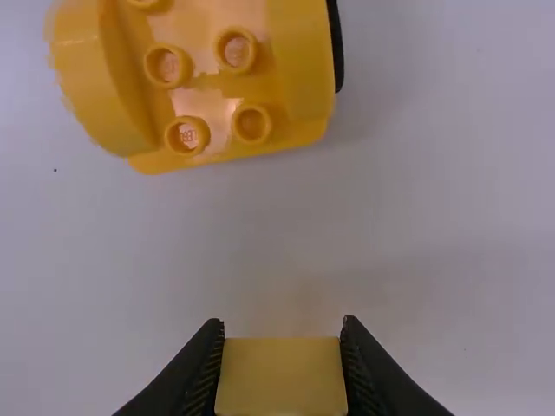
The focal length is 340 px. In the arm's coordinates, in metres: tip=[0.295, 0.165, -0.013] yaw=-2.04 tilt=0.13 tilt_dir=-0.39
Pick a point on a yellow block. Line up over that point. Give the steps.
Yellow block: at (282, 378)
Going straight down, the gripper lands at: (281, 336)
Error right in the picture ≈ 0.000 m
Error up in the picture ≈ -0.002 m
Picture right, in the arm's axes = (cos(yaw), sin(yaw)) = (cos(-2.04), sin(-2.04)) = (-0.452, -0.892)
Picture up, in the arm's axes = (-sin(yaw), cos(yaw)) = (0.892, -0.452)
Move = error right * picture right + error up * picture up = 0.000 * (-0.452, -0.892) + (-0.002) * (0.892, -0.452) = (-0.002, 0.001) m
Goal = tip + move = (0.295, 0.165) + (-0.002, 0.001) = (0.293, 0.166) m
Distance to move = sqrt((-0.002)^2 + 0.001^2) = 0.002 m
Lined up before moving (within 0.02 m)? 0.002 < 0.02, so yes
